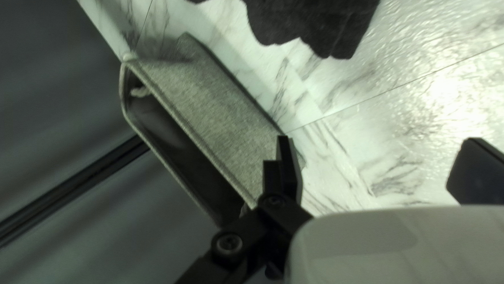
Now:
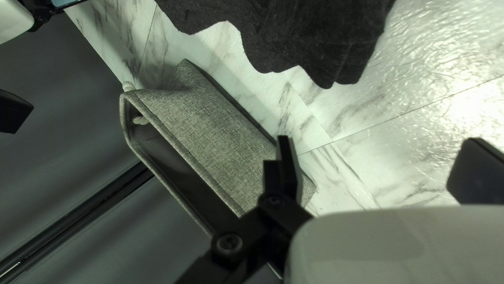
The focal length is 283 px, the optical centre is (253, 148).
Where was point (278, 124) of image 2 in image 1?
[273, 100]
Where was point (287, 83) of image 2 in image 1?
[285, 58]
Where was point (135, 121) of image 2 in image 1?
[132, 92]
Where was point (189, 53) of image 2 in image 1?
[190, 26]
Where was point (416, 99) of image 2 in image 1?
[403, 75]
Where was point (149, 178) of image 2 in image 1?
[144, 151]
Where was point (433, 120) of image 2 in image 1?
[416, 96]
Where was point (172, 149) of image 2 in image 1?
[168, 123]
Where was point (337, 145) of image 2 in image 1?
[328, 121]
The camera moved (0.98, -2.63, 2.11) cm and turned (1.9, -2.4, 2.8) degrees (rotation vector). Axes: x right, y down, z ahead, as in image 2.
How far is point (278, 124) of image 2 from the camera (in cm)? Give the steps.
Same point in image 1: (273, 100)
Lens distortion: small
With the camera's turn undone = (273, 100) rotated by (-1.9, 2.4, -2.8) degrees = (283, 108)
Disparity in y = 108 - 124 = -16 px
Pixels from centre = 108 - 148 = -40 px
Depth = (focal length · move down - pixels from centre · move ahead) / disparity = (283 · (-2.63) - (-40) · 2.11) / (-16) = (-744.29 - (-84.4)) / (-16) = -659.89 / (-16) = 41.2 cm
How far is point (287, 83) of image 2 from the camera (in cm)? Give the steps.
Same point in image 1: (285, 58)
Lens distortion: small
With the camera's turn undone = (285, 58) rotated by (-1.9, 2.4, -2.8) degrees = (292, 66)
Disparity in y = 66 - 83 = -17 px
Pixels from centre = 66 - 148 = -82 px
Depth = (focal length · move down - pixels from centre · move ahead) / disparity = (283 · (-2.63) - (-82) · 2.11) / (-17) = (-744.29 - (-173.02)) / (-17) = -571.27 / (-17) = 33.6 cm
